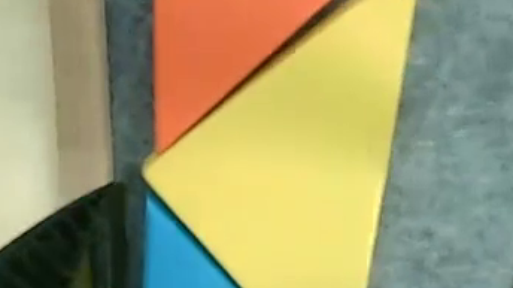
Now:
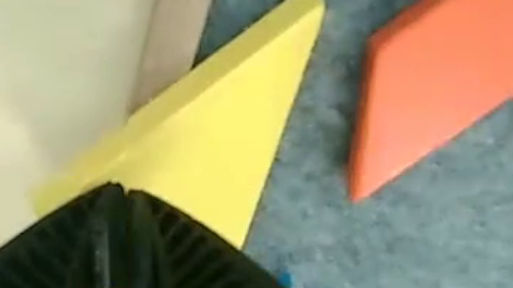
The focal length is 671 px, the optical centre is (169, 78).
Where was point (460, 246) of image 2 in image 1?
[430, 179]
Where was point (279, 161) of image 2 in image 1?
hidden
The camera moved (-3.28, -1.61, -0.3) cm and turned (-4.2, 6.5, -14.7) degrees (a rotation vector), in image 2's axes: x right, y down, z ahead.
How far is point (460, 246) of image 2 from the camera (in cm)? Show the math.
Same point in image 1: (430, 179)
Lens distortion: small
With the camera's turn undone = (430, 179) rotated by (4.2, -6.5, 14.7) degrees = (318, 178)
Disparity in x = 318 - 460 = -142 px
Pixels from centre = 318 - 169 = 149 px
Depth = (focal length * move right - pixels from centre * move ahead) / disparity = (671 * (-3.28) - 149 * (-0.3)) / (-142) = (-2200.88 - (-44.7)) / (-142) = -2156.18 / (-142) = 15.2 cm
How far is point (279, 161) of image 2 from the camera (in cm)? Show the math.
Same point in image 1: hidden, so can't triangulate
Depth by eye ≈ 14.8 cm
